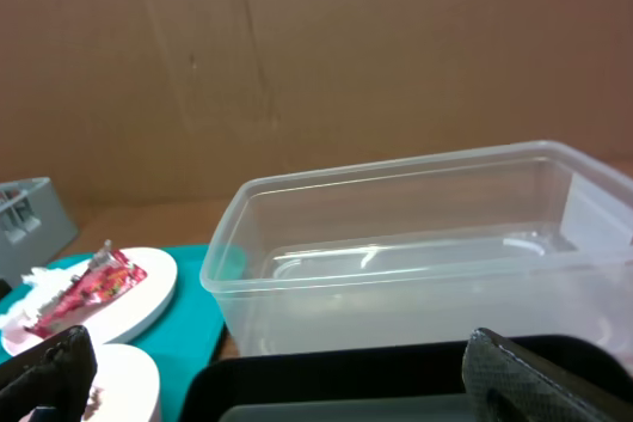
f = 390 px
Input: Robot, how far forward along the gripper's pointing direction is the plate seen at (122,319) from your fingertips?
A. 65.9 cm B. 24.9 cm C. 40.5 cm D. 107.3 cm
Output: B
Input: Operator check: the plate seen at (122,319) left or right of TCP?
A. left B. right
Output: A
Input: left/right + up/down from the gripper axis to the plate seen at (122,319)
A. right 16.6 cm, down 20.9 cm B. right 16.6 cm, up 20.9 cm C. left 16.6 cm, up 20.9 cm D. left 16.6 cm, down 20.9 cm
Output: D
